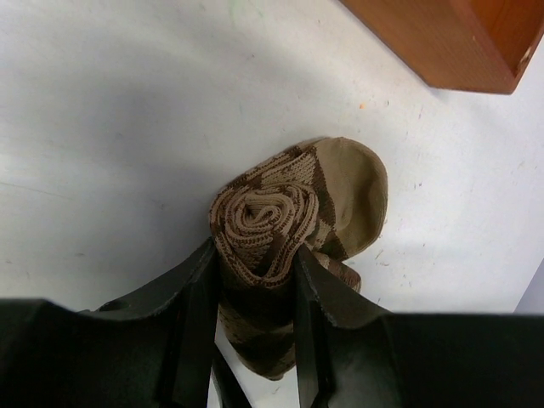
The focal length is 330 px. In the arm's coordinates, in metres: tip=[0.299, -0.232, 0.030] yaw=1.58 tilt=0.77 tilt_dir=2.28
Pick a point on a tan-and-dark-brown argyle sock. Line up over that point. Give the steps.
Tan-and-dark-brown argyle sock: pixel (316, 195)
Going straight down, the gripper lands at: (257, 245)
Gap right in the picture ≈ 0.035 m
Gap up in the picture ≈ 0.017 m
Picture right, in the arm's axes = (cos(yaw), sin(yaw)) = (cos(1.58), sin(1.58)) = (-0.009, 1.000)
Picture up, in the arm's axes = (-sin(yaw), cos(yaw)) = (-1.000, -0.009)
Move = gap right × picture right + gap up × picture up = 0.035 × (-0.009, 1.000) + 0.017 × (-1.000, -0.009) = (-0.017, 0.035) m
Goal = tip + move = (0.299, -0.232) + (-0.017, 0.035) = (0.282, -0.197) m
Length of the move = √((-0.017)² + 0.035²) = 0.039 m
Lined up before the move (within 0.02 m)? 0.039 ≥ 0.02, so no
